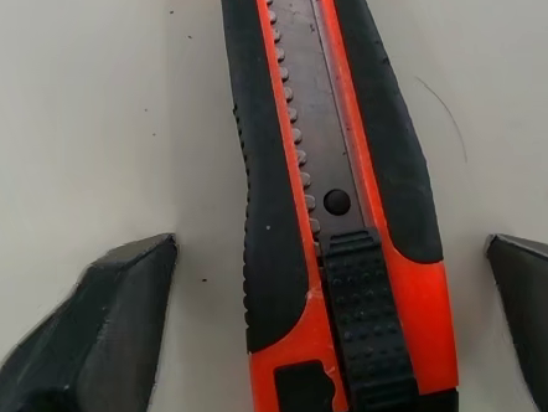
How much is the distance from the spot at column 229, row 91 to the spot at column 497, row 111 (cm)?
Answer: 6.0
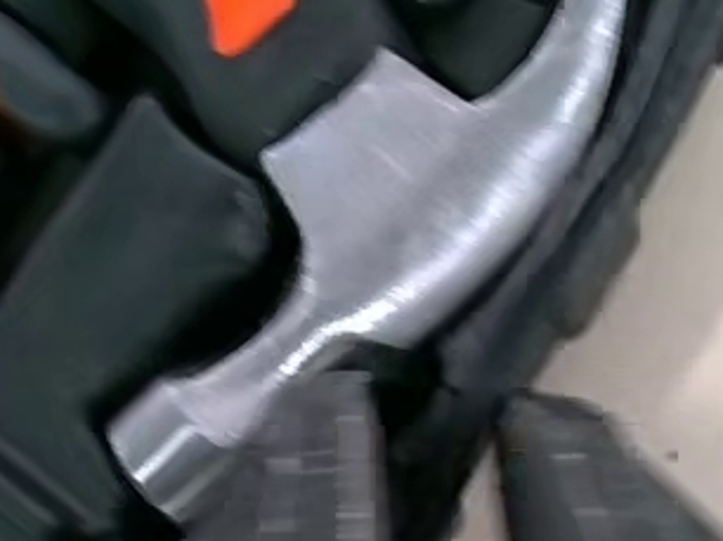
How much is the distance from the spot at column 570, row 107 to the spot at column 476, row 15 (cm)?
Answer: 2.6
